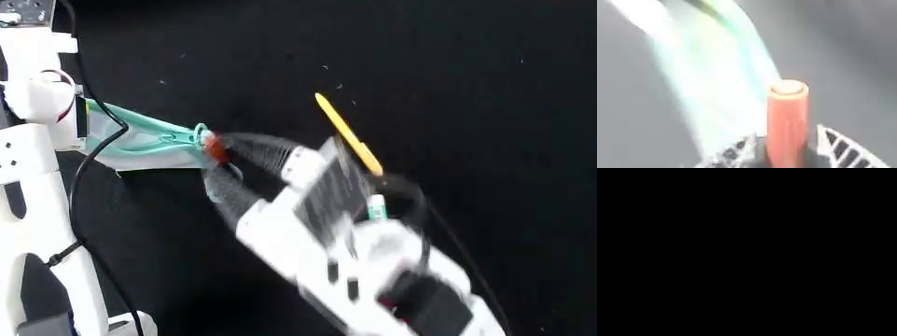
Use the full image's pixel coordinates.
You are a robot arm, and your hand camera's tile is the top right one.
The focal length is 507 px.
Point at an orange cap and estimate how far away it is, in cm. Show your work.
Location: (787, 124)
Edge pixels: (767, 138), (808, 138)
Size in pixels = 808 − 767 = 41 px
True size ≈ 1.0 cm
Depth = focal length × true size / size in pixels = 507 × 1.0 / 41 = 12.4 cm
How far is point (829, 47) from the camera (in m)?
0.58
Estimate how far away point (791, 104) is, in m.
0.12
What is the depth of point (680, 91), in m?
0.49
